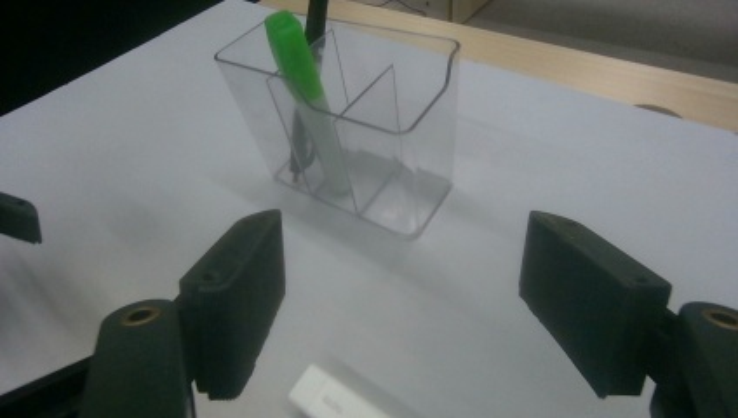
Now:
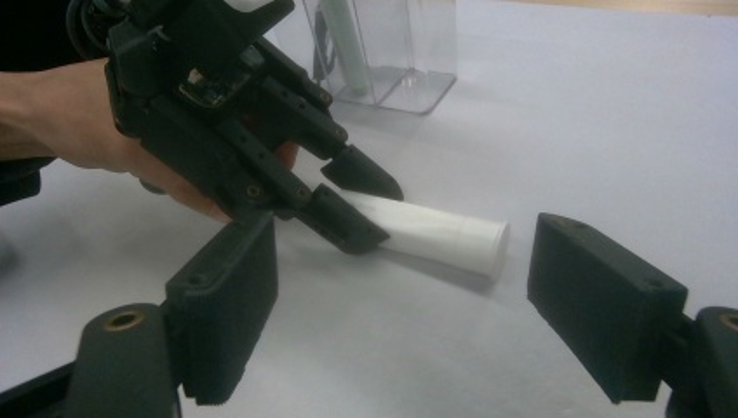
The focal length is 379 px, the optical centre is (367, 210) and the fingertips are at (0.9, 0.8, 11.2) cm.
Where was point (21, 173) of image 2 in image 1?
out of view
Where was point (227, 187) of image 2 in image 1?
out of view
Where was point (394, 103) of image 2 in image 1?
[378, 217]
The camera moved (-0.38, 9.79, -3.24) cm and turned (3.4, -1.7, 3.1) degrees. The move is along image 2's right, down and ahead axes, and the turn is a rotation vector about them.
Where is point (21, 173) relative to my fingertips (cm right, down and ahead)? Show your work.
Match in image 1: out of view, so can't triangulate
Depth ≈ 20.8 cm
Right of the camera ≈ -19.2 cm
Down from the camera ≈ -2.1 cm
Offset = (right, down, depth) − fingertips = (-19.2, -2.1, 20.8) − (0.9, 0.8, 11.2) = (-20.1, -2.9, 9.6) cm
Between the fingers? no
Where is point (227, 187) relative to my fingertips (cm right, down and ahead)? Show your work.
Match in image 1: out of view, so can't triangulate
Depth ≈ 15.4 cm
Right of the camera = (x − centre x) × depth / focal length = (227 − 367) × 15.4 / 379 = -5.7 cm
Down from the camera = (y − centre y) × depth / focal length = (187 − 210) × 15.4 / 379 = -0.9 cm
Offset = (right, down, depth) − fingertips = (-5.7, -0.9, 15.4) − (0.9, 0.8, 11.2) = (-6.6, -1.7, 4.2) cm
Between the fingers? no
